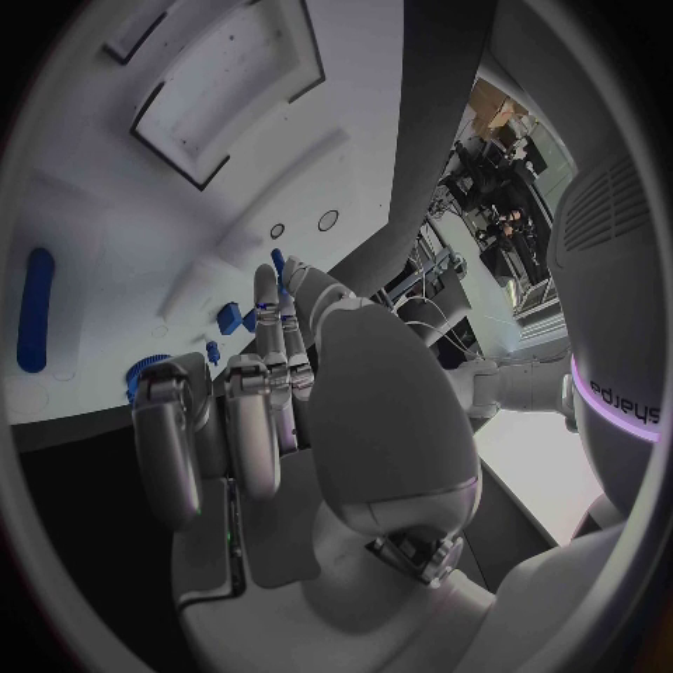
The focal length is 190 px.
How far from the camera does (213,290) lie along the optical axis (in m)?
0.141

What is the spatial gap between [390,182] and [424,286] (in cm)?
143.1

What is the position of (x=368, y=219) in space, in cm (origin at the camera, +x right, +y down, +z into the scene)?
(4.6, -11.3, 21.1)

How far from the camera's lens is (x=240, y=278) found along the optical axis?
156 millimetres

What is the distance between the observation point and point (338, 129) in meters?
0.095

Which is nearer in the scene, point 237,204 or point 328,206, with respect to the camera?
point 237,204

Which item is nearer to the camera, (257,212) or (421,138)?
(257,212)

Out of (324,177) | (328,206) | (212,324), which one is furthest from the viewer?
(212,324)

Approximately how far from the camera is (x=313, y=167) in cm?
10.5

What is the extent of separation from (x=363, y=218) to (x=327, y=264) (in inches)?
2.77

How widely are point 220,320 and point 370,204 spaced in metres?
0.185

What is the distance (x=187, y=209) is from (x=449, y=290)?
5.521 feet

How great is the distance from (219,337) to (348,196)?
18.9 centimetres

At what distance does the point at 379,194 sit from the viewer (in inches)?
7.22

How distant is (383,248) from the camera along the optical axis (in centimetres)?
33.7

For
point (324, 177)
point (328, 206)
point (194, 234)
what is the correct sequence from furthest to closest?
1. point (328, 206)
2. point (324, 177)
3. point (194, 234)

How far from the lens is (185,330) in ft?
0.497

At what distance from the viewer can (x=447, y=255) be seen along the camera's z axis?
4.191 feet

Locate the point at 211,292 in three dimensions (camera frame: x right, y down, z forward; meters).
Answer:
(-0.101, -0.029, 0.140)

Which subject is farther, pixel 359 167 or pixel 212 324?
pixel 212 324

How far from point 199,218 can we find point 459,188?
2951mm

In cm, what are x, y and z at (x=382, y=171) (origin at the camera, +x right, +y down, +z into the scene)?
(5.0, -12.7, 15.4)

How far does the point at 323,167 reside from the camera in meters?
0.109
